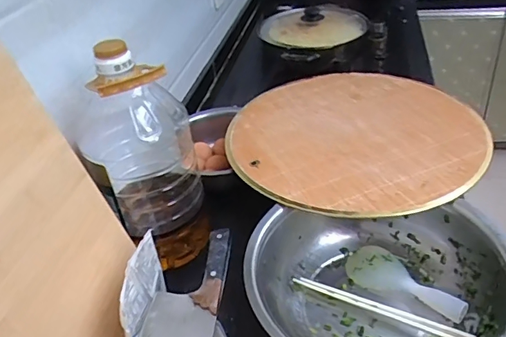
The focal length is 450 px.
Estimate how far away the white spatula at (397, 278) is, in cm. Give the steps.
Opposite edges: (348, 255), (466, 314)
Actual span ~ 19.4 cm
Span in the image = sqrt((466 - 348)**2 + (314 - 255)**2) = 132 px
Depth = focal length * actual span / span in the image = 450 * 19.4 / 132 = 66.1 cm
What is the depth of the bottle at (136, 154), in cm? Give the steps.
Opposite edges: (115, 38), (164, 269)
Actual span ~ 35.4 cm
Span in the image = sqrt((164 - 115)**2 + (269 - 38)**2) = 236 px
Depth = focal length * actual span / span in the image = 450 * 35.4 / 236 = 67.5 cm
